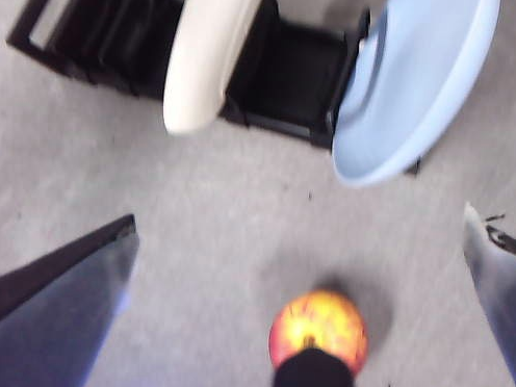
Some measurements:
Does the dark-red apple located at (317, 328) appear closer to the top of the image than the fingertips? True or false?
false

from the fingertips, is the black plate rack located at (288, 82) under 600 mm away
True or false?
true

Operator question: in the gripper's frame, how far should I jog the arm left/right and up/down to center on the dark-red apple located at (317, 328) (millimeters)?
right: 9 mm and down: 172 mm

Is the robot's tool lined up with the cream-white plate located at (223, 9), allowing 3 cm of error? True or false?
false

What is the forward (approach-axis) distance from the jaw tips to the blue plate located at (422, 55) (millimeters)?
239 mm

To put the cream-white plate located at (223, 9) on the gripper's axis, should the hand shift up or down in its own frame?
up

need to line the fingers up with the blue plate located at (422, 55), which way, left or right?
right

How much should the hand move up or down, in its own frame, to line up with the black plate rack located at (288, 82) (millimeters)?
down: 41 mm

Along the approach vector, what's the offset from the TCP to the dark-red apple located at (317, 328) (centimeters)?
14.5 cm

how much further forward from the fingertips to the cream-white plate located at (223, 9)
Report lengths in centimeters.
19.1 cm

